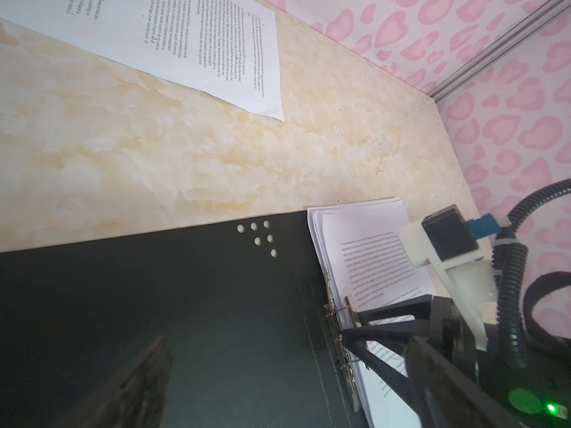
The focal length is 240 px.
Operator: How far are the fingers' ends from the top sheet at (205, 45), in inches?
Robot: 13.1
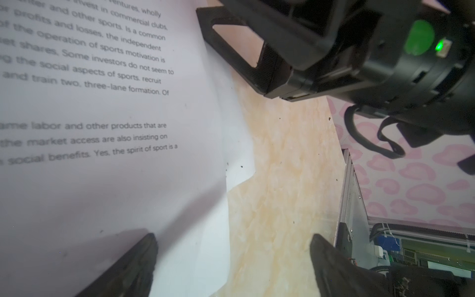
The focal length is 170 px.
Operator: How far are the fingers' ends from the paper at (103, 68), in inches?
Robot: 4.5
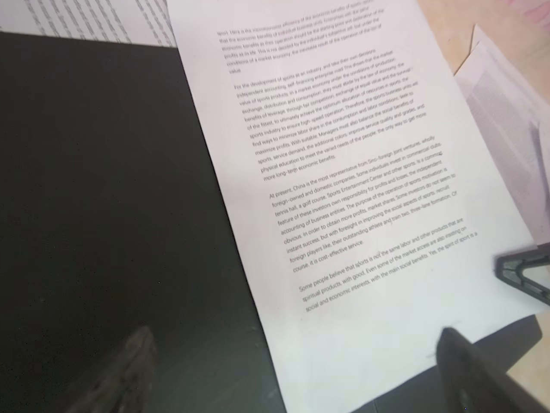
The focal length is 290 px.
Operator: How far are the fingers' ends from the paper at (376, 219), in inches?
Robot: 5.9
